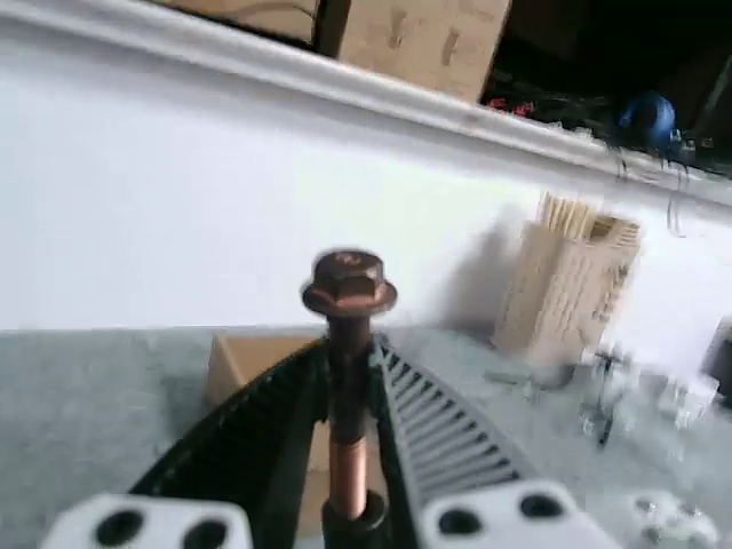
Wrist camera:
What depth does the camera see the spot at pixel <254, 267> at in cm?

55.7

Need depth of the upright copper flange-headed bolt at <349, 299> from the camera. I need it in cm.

11.4

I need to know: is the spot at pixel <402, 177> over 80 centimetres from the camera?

nope

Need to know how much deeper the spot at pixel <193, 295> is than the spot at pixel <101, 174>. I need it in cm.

8.2

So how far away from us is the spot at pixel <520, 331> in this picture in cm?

66.5

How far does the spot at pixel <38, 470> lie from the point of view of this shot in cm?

31.0

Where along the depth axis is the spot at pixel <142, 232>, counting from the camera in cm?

48.5

